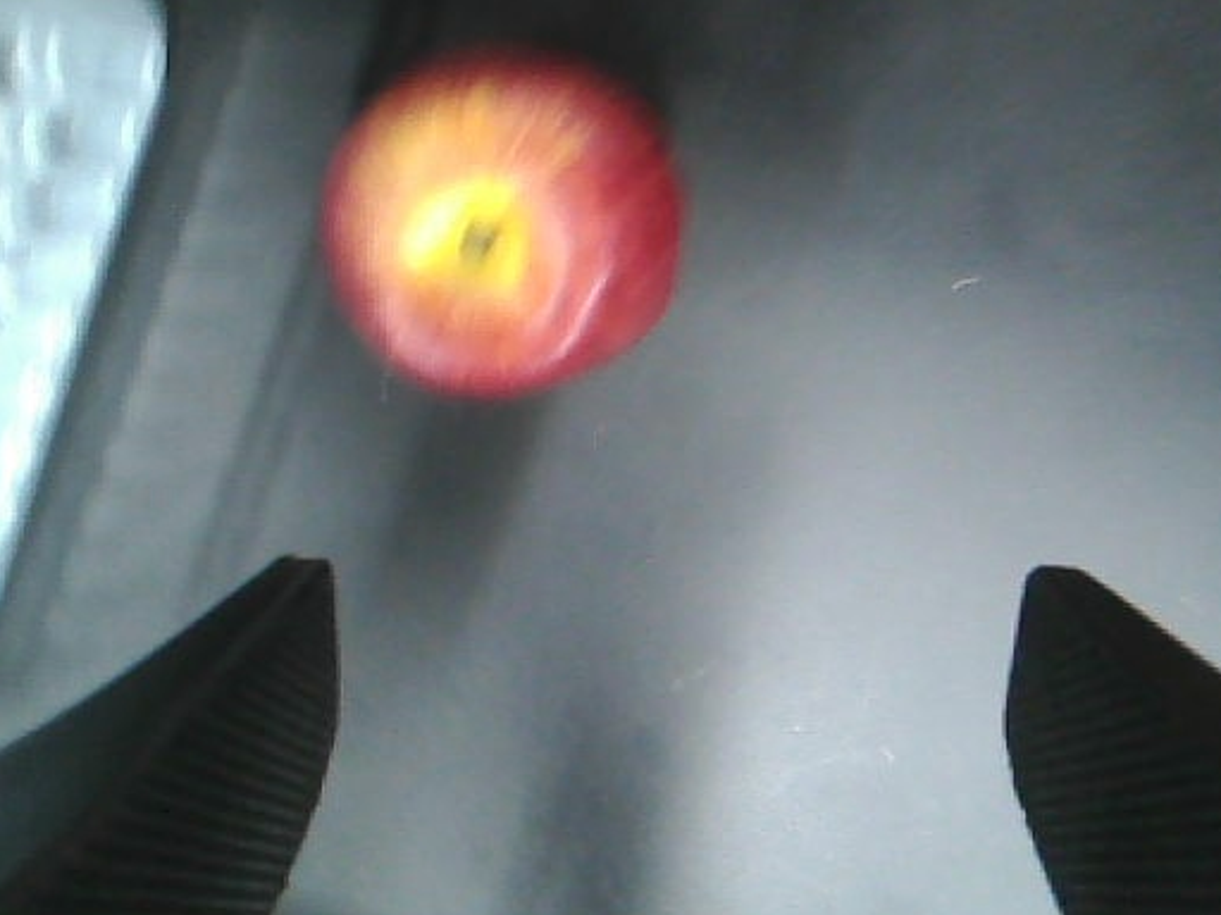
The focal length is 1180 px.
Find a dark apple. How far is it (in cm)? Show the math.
Position in the image: (501, 191)
Edge pixels: (335, 276), (670, 164)
Size in the image = √((670 - 335)² + (276 - 164)²) = 353 px
Actual size ≈ 7.4 cm
Depth = focal length · actual size / size in the image = 1180 · 7.4 / 353 = 24.7 cm
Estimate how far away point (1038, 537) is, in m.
0.321
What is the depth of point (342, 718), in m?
0.325
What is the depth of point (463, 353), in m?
0.247
